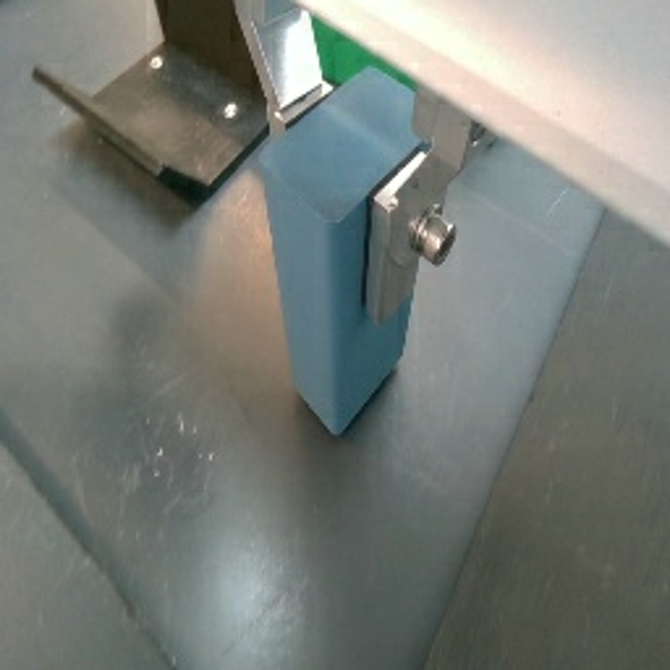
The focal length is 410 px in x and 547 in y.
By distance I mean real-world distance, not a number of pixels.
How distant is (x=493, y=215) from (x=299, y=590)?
0.651 feet

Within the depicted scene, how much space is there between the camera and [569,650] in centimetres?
12.3

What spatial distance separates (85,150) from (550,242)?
1.021ft

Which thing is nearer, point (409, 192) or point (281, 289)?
point (409, 192)

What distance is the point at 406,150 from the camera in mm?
126

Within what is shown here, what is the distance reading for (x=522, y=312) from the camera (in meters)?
0.23

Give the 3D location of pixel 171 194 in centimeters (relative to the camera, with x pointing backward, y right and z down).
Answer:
(-26.3, -10.1, -6.8)

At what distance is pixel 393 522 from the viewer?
180 mm

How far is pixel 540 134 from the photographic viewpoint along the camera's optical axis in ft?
0.21

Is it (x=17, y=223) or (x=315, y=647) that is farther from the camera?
(x=17, y=223)

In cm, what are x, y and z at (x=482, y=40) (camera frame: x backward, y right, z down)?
(-6.7, 2.6, -3.7)

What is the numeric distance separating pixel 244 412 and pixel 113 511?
66mm

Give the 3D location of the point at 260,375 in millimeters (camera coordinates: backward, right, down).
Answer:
(-210, -34, 16)

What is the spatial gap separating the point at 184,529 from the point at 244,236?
0.427 feet

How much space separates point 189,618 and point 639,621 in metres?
0.15

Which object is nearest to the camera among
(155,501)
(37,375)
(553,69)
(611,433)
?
(553,69)

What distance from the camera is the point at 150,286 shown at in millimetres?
233

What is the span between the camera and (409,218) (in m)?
0.12

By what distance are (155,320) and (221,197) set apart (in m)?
0.08

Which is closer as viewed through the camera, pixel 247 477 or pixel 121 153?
pixel 247 477

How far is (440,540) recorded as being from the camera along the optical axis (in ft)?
0.58

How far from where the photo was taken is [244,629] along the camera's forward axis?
6.42 inches

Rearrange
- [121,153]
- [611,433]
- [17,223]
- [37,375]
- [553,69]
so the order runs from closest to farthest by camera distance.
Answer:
1. [553,69]
2. [611,433]
3. [37,375]
4. [17,223]
5. [121,153]
